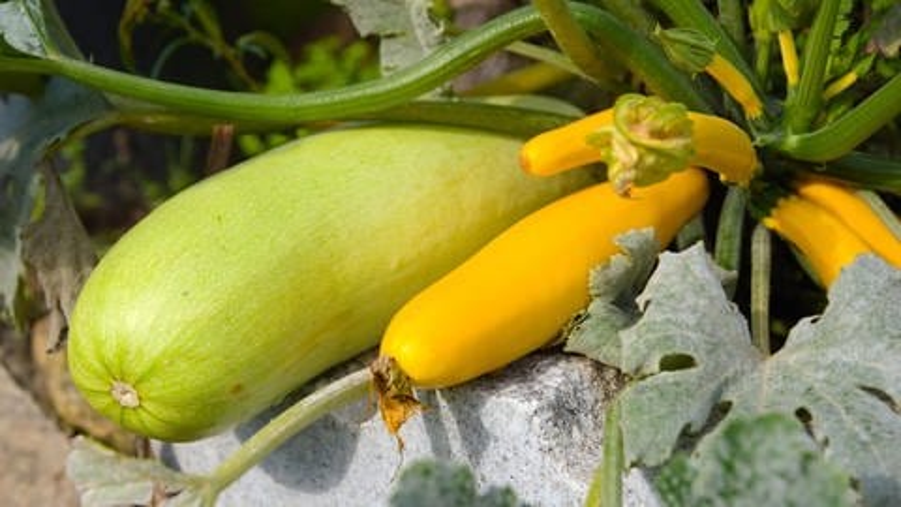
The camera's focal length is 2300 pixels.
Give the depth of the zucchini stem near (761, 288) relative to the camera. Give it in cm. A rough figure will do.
121 cm.
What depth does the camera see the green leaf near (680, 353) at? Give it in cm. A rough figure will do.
109 cm.
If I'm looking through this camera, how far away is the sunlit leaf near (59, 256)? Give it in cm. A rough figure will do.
132 cm.
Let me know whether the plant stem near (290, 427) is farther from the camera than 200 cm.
No.
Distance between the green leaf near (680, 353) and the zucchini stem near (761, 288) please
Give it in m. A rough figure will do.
0.13 m.
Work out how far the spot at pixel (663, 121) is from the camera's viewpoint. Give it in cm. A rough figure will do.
105 cm.
